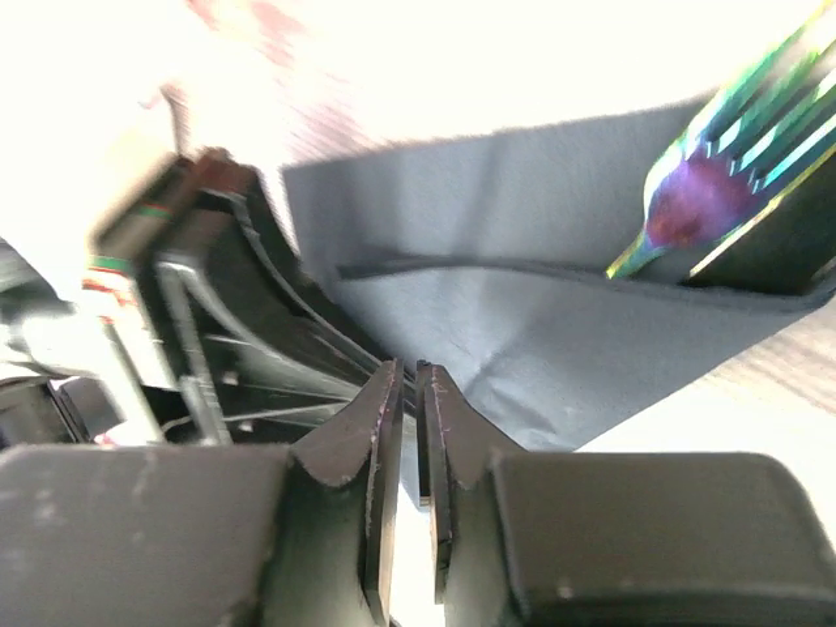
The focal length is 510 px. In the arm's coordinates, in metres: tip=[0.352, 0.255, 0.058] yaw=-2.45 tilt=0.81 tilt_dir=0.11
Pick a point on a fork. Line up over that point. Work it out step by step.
Fork: at (762, 136)
Where the gripper would land: (492, 324)
Offset right in the image: about 0.065 m
Offset up in the image: about 0.069 m
Image right, in the arm's axes = (cos(yaw), sin(yaw)) = (cos(-2.45), sin(-2.45)) = (-0.770, -0.638)
Image up, in the arm's axes = (-sin(yaw), cos(yaw)) = (0.638, -0.770)
Move = offset right * image right + offset up * image up = 0.065 * (-0.770, -0.638) + 0.069 * (0.638, -0.770) = (-0.006, -0.095) m
Goal = tip + move = (0.352, 0.255) + (-0.006, -0.095) = (0.346, 0.160) m
Distance to move = sqrt((-0.006)^2 + (-0.095)^2) = 0.095 m
Lined up to begin with (within 0.02 m)? 0.095 >= 0.02, so no
